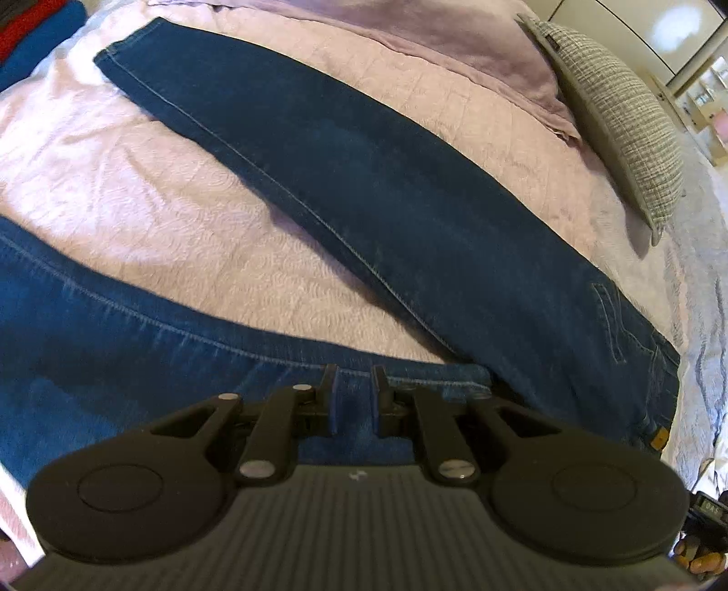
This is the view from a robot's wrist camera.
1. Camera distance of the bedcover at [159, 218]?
Depth: 9.5 inches.
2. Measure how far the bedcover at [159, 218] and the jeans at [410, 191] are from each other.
It's about 8.6 inches.
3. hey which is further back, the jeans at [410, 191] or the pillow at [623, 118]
The more distant is the pillow.
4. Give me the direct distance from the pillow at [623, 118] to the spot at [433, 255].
Around 16.7 inches, point to point.
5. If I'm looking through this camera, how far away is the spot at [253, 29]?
It's about 14.0 inches away.
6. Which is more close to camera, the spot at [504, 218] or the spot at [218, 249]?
The spot at [218, 249] is closer.
